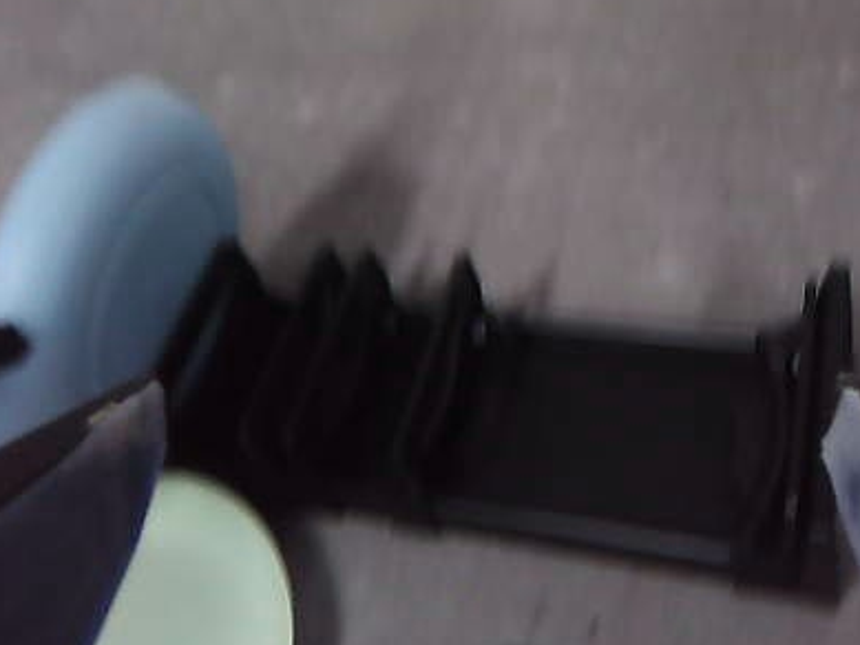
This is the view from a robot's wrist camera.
Should the TCP slide left or right to align with the rack located at (615,445)? Answer in a sentence. With the gripper as reference, the rack located at (615,445) sits to the right.
Suppose you drive the end effector forward by 50 centimeters. Would you still come up short of the rack located at (615,445)? No
gripper cam: up or down to line up with the rack located at (615,445)? Answer in a sentence. For pointing at the rack located at (615,445), the required shift in the wrist image is down.
